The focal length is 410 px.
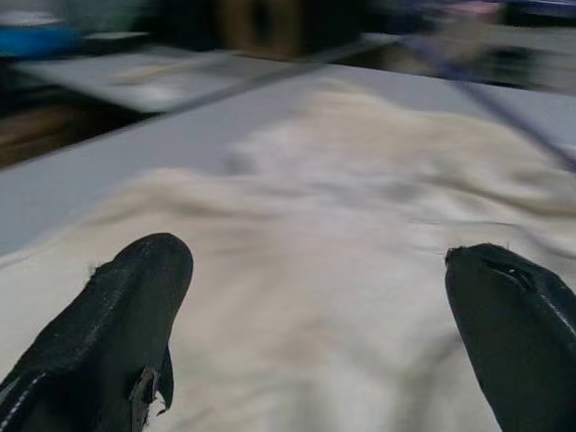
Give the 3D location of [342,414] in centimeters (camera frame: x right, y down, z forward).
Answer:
(2.5, 9.2, 18.6)

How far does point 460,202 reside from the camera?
332mm

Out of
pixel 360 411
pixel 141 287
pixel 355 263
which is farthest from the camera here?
pixel 355 263

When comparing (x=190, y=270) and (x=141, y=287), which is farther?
(x=190, y=270)

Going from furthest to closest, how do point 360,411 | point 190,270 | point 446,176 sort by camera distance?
point 446,176
point 360,411
point 190,270

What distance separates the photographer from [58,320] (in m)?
0.064

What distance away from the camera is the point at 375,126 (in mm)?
471

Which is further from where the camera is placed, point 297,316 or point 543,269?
point 297,316

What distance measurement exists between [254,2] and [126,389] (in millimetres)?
917

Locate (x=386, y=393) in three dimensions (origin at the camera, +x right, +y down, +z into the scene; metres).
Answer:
(0.046, 0.084, 0.191)

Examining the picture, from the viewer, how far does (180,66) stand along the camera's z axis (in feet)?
2.845

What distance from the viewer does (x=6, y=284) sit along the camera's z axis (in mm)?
304

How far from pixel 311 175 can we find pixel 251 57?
58.4 centimetres

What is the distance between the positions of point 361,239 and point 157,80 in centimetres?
66.0

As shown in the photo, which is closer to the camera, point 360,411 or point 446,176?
point 360,411

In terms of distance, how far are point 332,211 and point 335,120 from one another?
0.193 metres

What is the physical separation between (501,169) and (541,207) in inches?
2.43

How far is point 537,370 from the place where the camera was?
0.222ft

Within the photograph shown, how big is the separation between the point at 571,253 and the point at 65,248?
1.240 feet

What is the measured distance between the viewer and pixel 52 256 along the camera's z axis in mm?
331

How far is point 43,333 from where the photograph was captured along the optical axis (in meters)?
0.062

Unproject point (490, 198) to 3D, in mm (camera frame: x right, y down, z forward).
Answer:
(166, -14, 335)

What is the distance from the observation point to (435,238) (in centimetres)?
29.1
